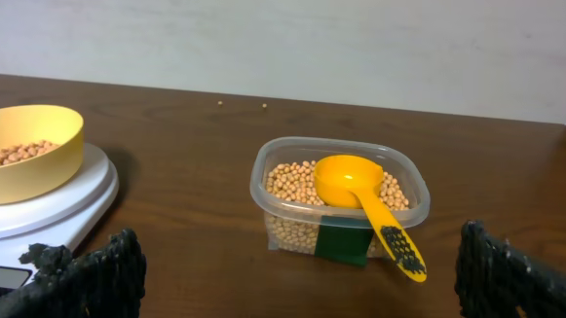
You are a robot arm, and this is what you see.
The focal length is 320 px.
Measured against the claw, the yellow scoop lies right.
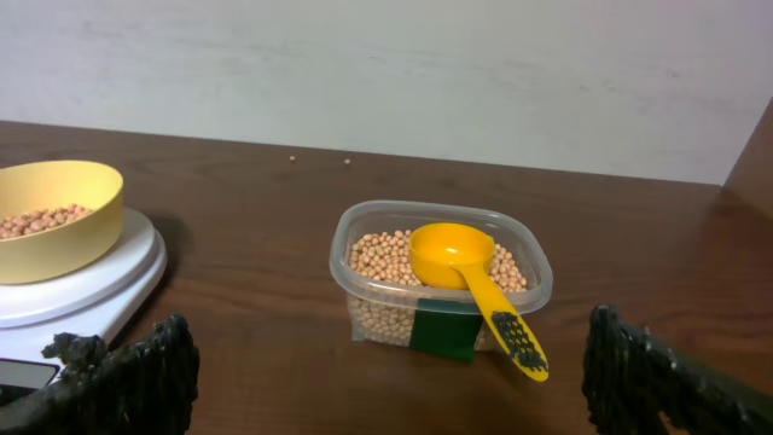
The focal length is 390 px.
Measured against the claw, the pale yellow bowl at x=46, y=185 lies left.
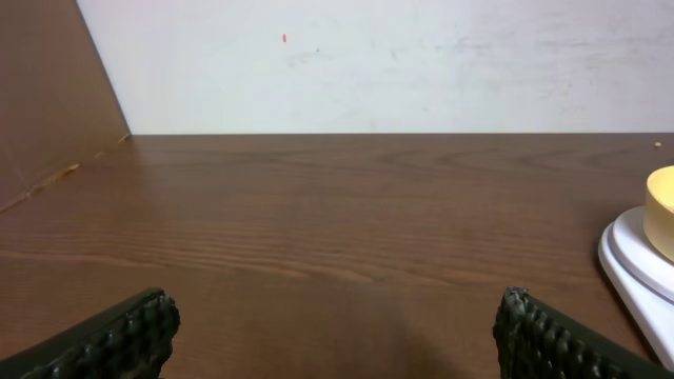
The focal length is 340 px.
Measured against the claw, the white scale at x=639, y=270 lies right.
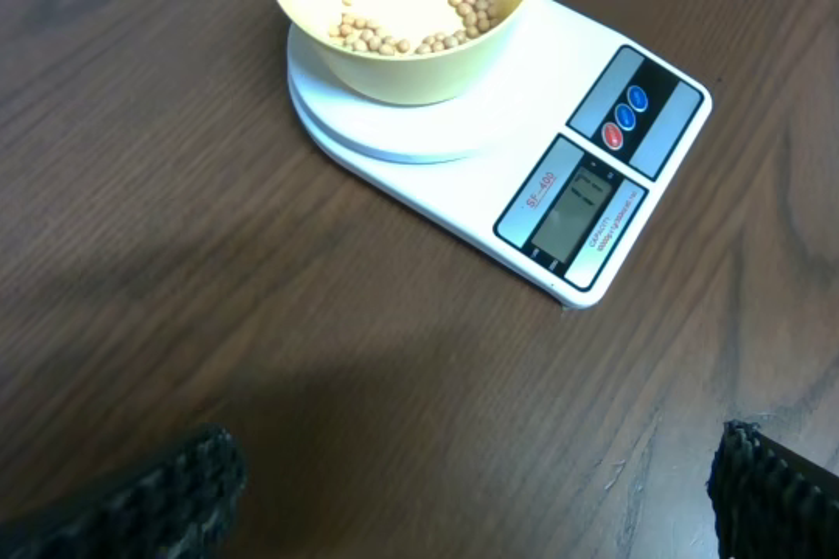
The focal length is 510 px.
Measured against the claw, the pale yellow-green bowl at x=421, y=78 lies left.
